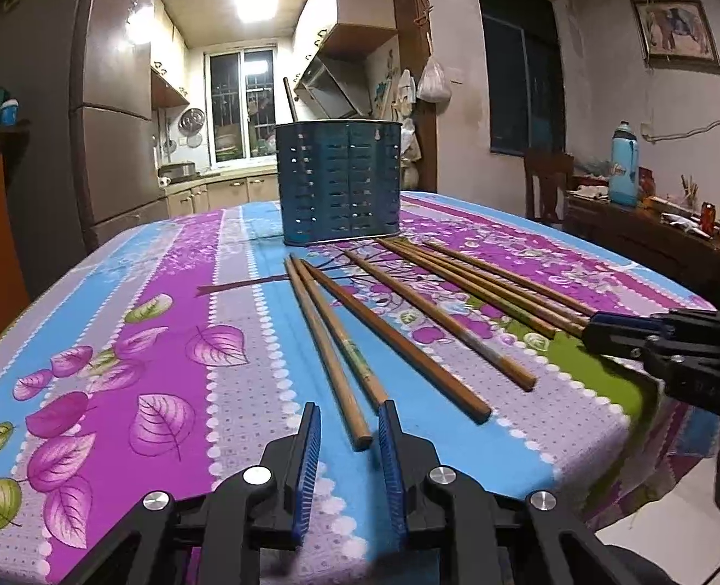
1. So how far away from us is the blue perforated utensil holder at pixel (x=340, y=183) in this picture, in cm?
36.0 cm.
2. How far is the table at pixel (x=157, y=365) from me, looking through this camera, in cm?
16.5 cm.
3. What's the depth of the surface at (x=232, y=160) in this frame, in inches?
129.7 in.
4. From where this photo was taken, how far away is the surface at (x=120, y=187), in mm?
825 mm.
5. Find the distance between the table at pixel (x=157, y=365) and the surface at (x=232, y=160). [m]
3.691 m.
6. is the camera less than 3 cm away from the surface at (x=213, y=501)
No.
